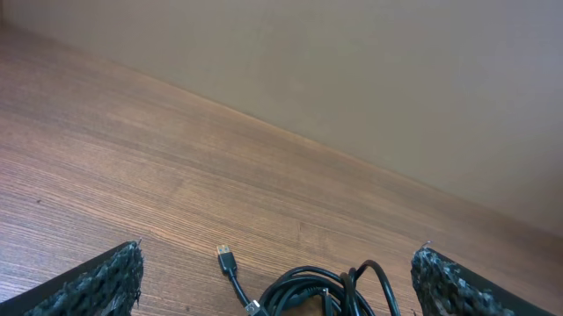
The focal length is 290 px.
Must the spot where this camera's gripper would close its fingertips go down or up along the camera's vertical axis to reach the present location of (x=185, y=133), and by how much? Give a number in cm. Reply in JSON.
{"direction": "up", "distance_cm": 7.4}

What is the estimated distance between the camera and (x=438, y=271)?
0.081 m

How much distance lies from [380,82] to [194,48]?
1.236 ft

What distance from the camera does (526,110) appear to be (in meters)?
0.587

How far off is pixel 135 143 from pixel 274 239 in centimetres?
23.1

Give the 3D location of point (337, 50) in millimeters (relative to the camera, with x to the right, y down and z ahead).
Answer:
(107, -210, 549)

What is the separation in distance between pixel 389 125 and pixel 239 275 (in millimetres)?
473

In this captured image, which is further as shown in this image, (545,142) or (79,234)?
(545,142)

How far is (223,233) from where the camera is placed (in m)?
0.320

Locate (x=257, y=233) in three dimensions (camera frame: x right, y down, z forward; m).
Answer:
(-0.029, 0.088, 0.340)

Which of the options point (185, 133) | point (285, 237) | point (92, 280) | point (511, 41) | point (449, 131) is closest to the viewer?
point (92, 280)

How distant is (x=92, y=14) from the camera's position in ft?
1.769

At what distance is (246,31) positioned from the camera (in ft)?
1.774

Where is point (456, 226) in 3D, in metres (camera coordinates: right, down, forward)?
(0.346, 0.135, 0.559)

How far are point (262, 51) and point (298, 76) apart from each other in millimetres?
87

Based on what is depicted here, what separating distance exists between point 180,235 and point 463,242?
1.615 ft

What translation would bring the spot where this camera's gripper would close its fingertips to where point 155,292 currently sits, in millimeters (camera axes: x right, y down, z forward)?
(-105, 79, 142)

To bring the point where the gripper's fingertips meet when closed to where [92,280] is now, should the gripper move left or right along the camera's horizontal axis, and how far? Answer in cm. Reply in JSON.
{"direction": "left", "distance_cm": 4.6}

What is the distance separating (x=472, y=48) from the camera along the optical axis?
1.758ft

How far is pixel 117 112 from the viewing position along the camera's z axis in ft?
1.422

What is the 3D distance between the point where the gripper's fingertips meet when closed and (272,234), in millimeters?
258

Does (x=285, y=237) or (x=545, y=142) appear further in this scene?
(x=545, y=142)

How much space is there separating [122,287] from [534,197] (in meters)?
0.899

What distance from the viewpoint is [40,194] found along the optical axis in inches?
10.64

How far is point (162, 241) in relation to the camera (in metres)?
0.280

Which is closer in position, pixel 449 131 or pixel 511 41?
pixel 511 41

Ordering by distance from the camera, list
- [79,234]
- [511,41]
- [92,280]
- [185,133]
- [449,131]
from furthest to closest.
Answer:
[449,131]
[511,41]
[185,133]
[79,234]
[92,280]
